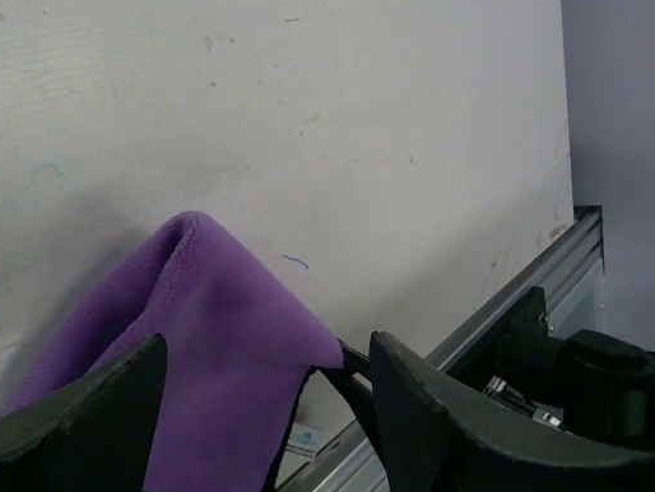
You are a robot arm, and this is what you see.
How far in the gripper's pointing direction does the purple towel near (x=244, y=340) lie beyond the fingertips, in m? 0.055 m in the pointing direction.
How far in the gripper's pointing direction does the small white care label lie beyond the fingertips, in m? 0.048 m in the pointing direction.
how much to nudge the hand left or right for the small white care label
(in m) 0.015 m right to line up with the small white care label.
gripper has to go right for the purple towel? no
